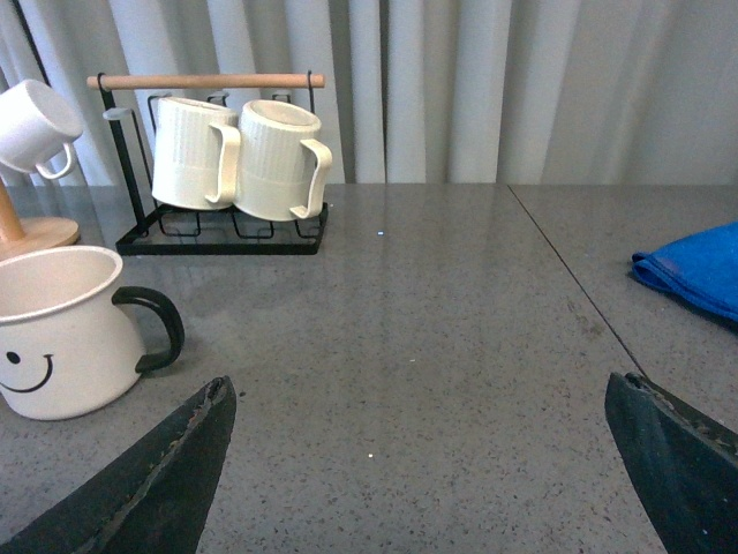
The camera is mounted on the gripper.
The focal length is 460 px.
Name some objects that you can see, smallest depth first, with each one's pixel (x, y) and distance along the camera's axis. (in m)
- white mug: [70, 345]; 0.273 m
- blue cloth: [701, 268]; 0.421 m
- white mug: [284, 167]; 0.438 m
- white mug: [197, 142]; 0.439 m
- white mug: [37, 122]; 0.454 m
- wooden mug tree: [17, 237]; 0.535 m
- black dish rack: [166, 230]; 0.574 m
- white curtain: [506, 91]; 0.686 m

